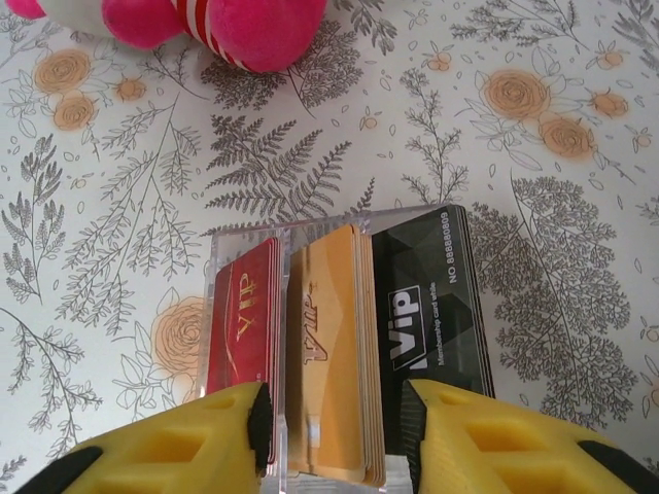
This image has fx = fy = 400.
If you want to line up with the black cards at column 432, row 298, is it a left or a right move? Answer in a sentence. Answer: Aligning the TCP with the black cards at column 432, row 298 requires a shift to the right.
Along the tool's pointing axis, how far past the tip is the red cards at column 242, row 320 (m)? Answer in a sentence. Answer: Looking down the gripper's axis, the fingertips are behind the red cards at column 242, row 320 by 0.072m.
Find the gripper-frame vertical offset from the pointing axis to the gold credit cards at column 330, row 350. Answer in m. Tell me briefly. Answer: The gripper should go 0.026m down.
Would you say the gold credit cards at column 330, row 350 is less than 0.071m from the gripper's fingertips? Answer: yes
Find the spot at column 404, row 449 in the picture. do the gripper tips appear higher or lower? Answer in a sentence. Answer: The gripper tips are higher in the picture.
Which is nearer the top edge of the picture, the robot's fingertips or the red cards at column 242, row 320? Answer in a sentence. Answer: The red cards at column 242, row 320 is closer to the top edge than the robot's fingertips.
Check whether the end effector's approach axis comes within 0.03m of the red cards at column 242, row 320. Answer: no
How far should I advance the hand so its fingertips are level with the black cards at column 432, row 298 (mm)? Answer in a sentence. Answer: Along where the gripper points, the separation between its tips and the black cards at column 432, row 298 is 53mm.
